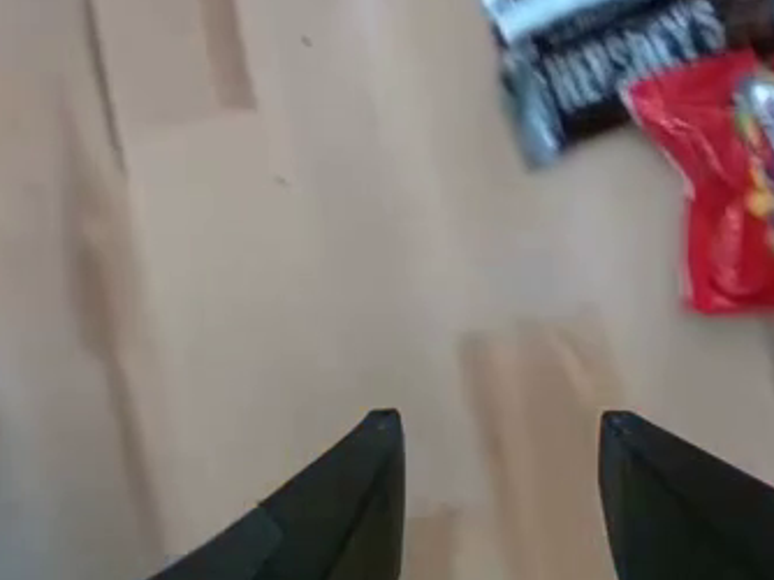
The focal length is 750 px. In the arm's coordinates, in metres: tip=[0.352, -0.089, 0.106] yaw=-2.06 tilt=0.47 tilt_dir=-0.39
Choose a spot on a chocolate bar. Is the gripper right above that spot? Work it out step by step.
Chocolate bar: pixel (571, 68)
Spot straight below the gripper: (490, 421)
Error right in the picture ≈ 0.023 m
Error up in the picture ≈ 0.099 m
Picture right, in the arm's axes = (cos(yaw), sin(yaw)) = (cos(-2.06), sin(-2.06)) = (-0.470, -0.883)
Picture up, in the arm's axes = (-sin(yaw), cos(yaw)) = (0.883, -0.470)
Move = error right × picture right + error up × picture up = 0.023 × (-0.470, -0.883) + 0.099 × (0.883, -0.470) = (0.077, -0.067) m
New position = tip + move = (0.352, -0.089) + (0.077, -0.067) = (0.429, -0.156) m
Distance to move = √(0.077² + (-0.067)²) = 0.102 m
Lined up (within 0.02 m)? 0.102 ≥ 0.02, so no
